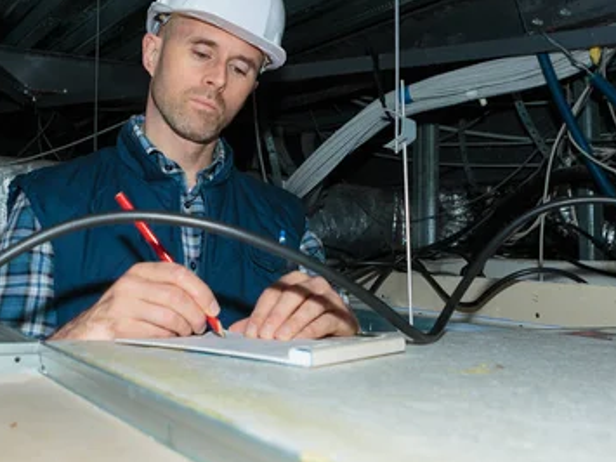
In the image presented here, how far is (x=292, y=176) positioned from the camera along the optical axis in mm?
2138

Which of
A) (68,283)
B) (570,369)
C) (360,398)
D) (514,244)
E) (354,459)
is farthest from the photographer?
(514,244)

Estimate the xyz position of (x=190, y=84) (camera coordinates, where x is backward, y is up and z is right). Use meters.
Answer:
(-1.31, 0.27, -0.22)

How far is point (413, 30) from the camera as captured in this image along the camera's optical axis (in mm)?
1668

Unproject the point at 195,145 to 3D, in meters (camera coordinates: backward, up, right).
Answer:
(-1.39, 0.17, -0.22)

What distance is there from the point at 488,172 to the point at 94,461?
2309 mm

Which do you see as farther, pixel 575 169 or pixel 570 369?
pixel 575 169

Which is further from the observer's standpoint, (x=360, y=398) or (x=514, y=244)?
(x=514, y=244)

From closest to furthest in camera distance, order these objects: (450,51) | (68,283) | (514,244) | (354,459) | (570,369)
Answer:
(354,459) → (570,369) → (68,283) → (450,51) → (514,244)

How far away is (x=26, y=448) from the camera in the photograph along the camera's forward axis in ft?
1.26

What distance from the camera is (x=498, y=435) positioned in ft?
1.12

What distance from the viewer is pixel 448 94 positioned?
167 cm

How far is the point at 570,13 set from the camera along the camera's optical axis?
1.40 m

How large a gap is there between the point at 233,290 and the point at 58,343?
732 millimetres

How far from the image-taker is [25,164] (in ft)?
6.92

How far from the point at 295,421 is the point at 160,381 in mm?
124

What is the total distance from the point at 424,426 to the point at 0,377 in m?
0.35

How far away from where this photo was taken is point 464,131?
2.15 meters

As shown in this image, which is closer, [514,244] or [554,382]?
[554,382]

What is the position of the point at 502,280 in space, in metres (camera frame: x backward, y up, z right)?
(-1.29, -0.09, 0.35)

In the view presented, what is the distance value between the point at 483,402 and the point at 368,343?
6.7 inches

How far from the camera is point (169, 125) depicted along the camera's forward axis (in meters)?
1.37

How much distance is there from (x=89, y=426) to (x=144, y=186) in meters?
0.93
